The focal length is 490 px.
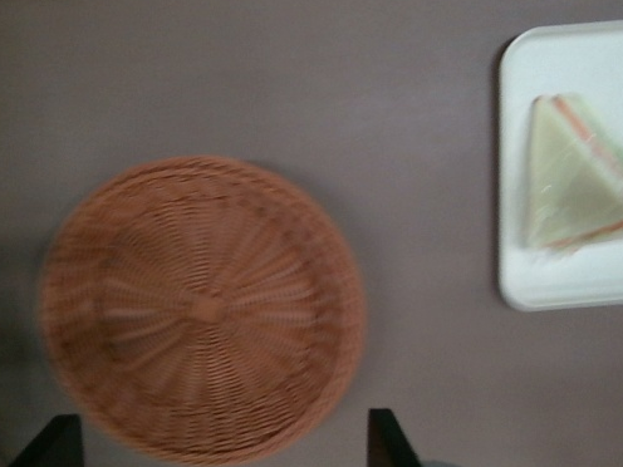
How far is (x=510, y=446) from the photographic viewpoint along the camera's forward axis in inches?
20.73

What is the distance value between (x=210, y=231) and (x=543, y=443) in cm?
42.3

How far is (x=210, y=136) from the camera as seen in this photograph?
0.46 metres

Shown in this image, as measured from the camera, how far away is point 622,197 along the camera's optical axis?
0.49 meters

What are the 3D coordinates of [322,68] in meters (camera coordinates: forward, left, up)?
(0.459, -0.010, 0.153)

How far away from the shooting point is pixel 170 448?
0.46m

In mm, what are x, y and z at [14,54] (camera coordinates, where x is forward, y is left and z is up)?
(444, 274, 165)

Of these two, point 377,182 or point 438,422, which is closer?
point 377,182

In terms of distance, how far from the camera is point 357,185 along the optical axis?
0.48m

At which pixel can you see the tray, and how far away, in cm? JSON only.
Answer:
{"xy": [592, 283], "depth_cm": 50.1}

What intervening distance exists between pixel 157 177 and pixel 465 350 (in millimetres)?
350

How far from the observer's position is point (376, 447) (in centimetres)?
13.6

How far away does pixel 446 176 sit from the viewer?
480 millimetres

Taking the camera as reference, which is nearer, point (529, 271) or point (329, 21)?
point (329, 21)

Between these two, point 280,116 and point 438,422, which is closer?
point 280,116

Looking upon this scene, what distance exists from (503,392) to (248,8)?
461 mm

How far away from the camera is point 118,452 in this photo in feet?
1.67

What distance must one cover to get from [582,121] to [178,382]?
1.546 feet
